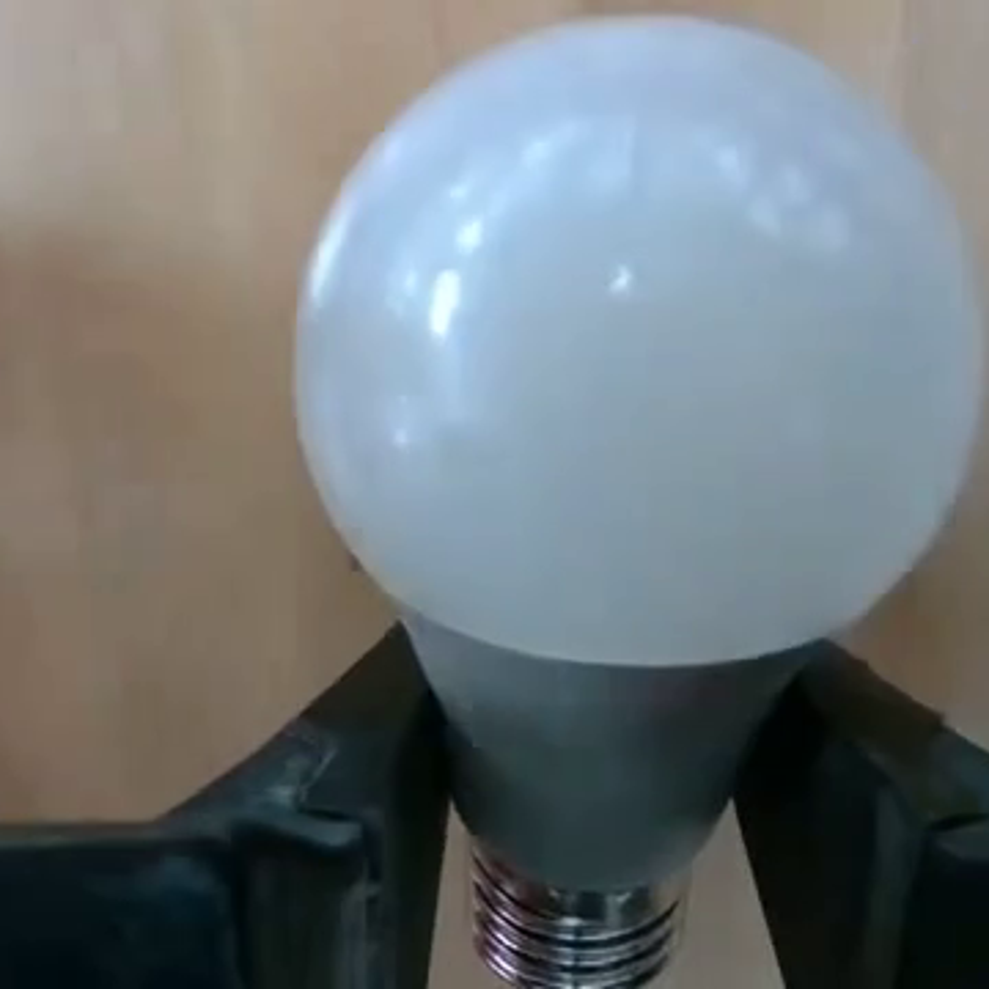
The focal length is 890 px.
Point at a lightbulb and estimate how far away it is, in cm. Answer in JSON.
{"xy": [641, 333], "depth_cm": 6.4}
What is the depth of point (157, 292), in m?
0.136
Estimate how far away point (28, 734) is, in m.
0.147
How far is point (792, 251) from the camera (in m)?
0.064
